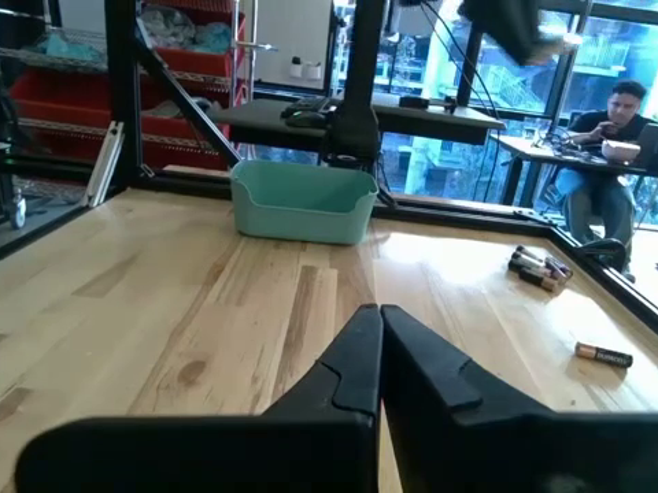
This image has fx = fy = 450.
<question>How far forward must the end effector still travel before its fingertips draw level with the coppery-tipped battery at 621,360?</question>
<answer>About 26 centimeters.</answer>
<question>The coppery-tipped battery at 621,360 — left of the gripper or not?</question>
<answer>No.</answer>
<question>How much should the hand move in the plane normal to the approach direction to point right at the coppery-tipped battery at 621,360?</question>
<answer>26 centimeters right and 19 centimeters down.</answer>
